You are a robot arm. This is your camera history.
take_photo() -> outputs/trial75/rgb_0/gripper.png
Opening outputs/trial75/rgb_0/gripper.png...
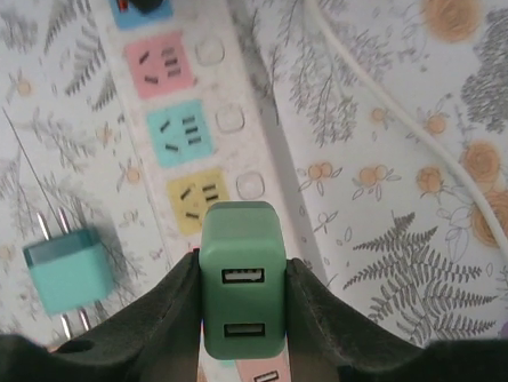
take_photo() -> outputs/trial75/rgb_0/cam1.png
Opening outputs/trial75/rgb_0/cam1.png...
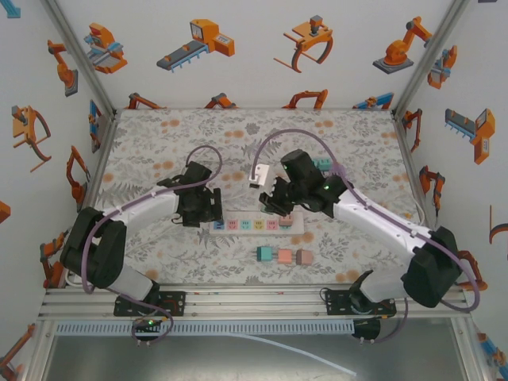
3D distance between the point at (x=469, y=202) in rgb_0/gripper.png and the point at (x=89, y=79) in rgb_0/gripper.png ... 11 in
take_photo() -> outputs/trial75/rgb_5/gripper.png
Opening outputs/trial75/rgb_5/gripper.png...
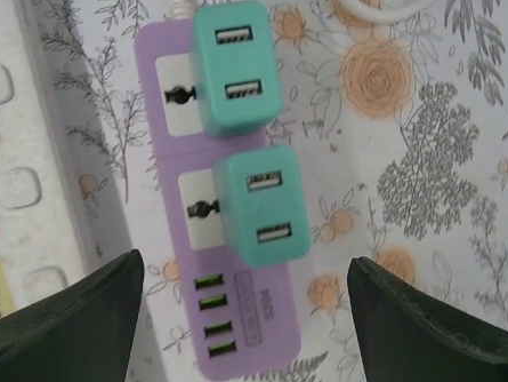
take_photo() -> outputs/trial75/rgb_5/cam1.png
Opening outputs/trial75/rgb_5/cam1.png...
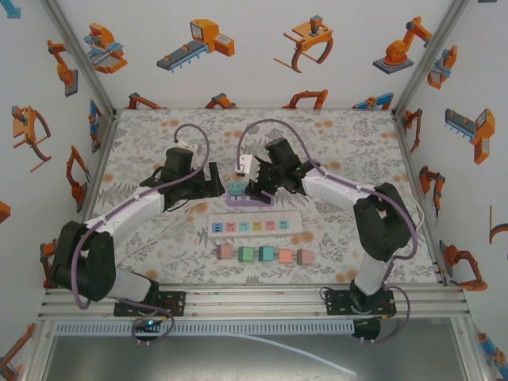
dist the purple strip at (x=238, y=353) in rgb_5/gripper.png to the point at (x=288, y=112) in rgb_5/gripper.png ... 5 in
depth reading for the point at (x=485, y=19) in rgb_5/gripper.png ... 10 in
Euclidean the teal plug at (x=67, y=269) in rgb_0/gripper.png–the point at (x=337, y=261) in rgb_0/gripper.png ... 7 in
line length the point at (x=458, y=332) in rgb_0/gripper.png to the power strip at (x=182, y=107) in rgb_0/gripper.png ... 10 in
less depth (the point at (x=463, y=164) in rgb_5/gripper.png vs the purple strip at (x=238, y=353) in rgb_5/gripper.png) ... the purple strip at (x=238, y=353) in rgb_5/gripper.png
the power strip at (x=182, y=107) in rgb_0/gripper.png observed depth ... 11 in
